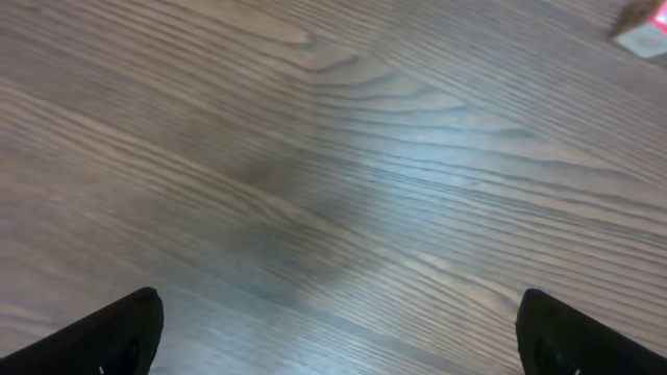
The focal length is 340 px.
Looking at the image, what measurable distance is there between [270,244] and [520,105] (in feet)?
0.71

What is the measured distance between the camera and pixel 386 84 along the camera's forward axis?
253 millimetres

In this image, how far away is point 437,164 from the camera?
0.846ft

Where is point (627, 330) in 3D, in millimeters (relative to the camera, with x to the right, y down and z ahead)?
(235, 114, 269)

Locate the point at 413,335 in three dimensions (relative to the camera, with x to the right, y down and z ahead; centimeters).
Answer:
(6.3, 11.8, 26.9)

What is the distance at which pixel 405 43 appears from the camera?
0.25m

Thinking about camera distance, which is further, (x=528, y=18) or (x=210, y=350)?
(x=210, y=350)

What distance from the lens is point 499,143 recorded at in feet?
0.84

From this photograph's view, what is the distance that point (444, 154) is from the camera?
25.7 centimetres

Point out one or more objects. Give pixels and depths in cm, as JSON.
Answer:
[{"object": "blurred red-faced cube", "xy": [637, 38], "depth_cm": 23.7}]

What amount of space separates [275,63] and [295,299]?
18.2cm

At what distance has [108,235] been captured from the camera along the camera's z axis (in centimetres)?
26.2

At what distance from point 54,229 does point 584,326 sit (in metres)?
0.33

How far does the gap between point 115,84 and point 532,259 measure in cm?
34.8

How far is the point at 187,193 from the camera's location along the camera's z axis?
0.26m

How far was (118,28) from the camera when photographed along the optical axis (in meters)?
0.25
